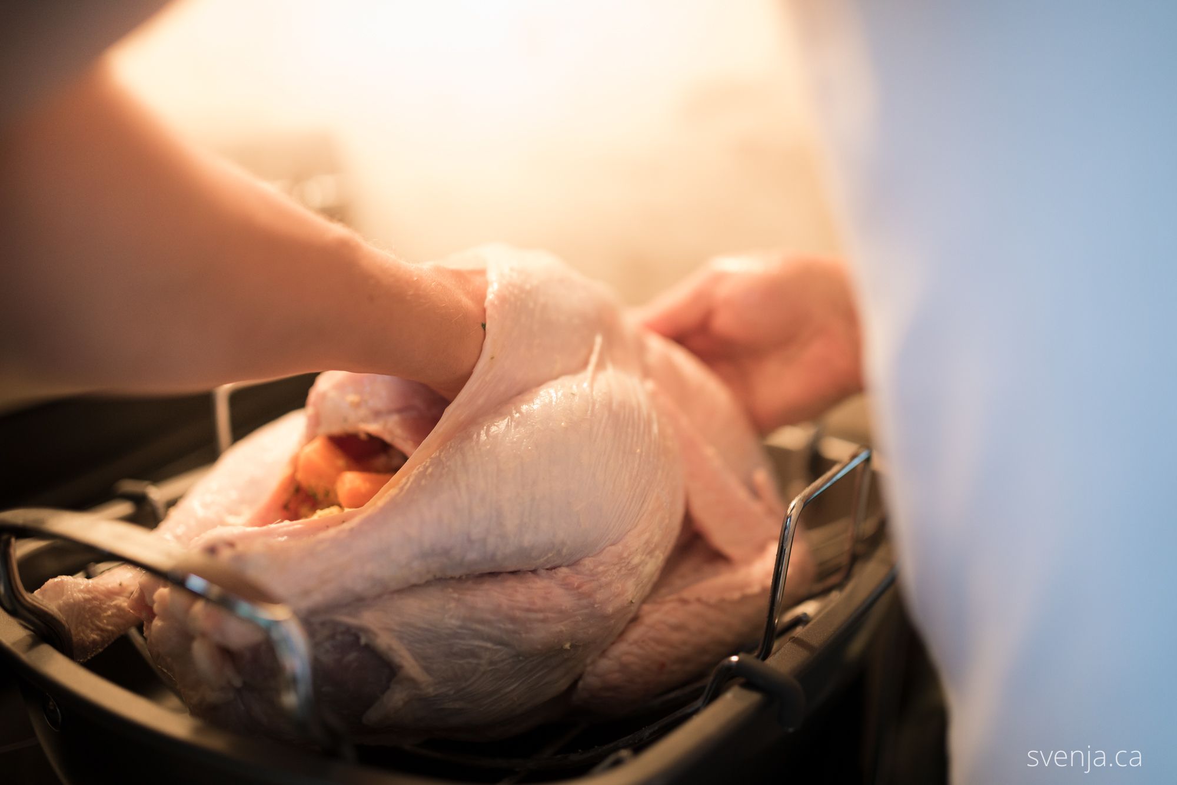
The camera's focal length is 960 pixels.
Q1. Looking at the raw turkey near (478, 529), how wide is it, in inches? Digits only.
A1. 8.9

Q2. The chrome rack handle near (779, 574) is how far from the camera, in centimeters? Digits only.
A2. 46.0

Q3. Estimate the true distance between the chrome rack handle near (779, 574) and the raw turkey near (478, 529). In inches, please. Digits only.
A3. 5.7

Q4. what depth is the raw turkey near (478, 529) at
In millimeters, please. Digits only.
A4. 433

